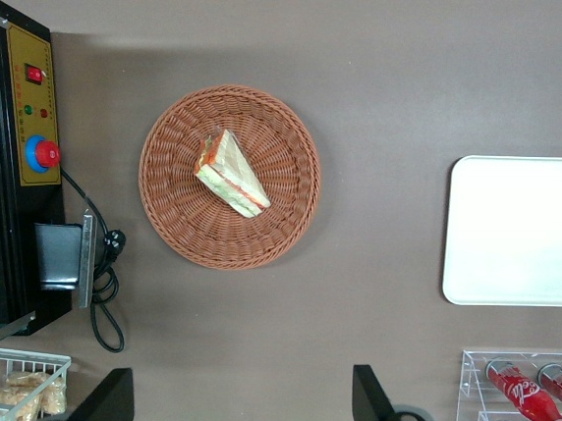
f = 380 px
### What's the depth to the round orange-brown wicker basket at (176, 210), in cm?
65.7

### How far off is the beige tray at (521, 229) from whoever took this picture, in cm?
64.9

### How far is the red button at (47, 154) from where the picture was taken, in cm?
59.4

### What's the distance from my viewpoint to the sandwich at (230, 174), in cm?
54.9

### Need depth of pixel (66, 90) from the camera. (Unit: cm)
66.6

### Work out whether pixel (422, 339) or pixel (27, 193) is the more distant one.
pixel (422, 339)

### Find the depth of pixel (507, 110). (Unit: cm)
63.3

### If you measured straight from the beige tray at (521, 229) to the sandwich at (230, 174) with a ruler, what would you get, in cm?
51.1

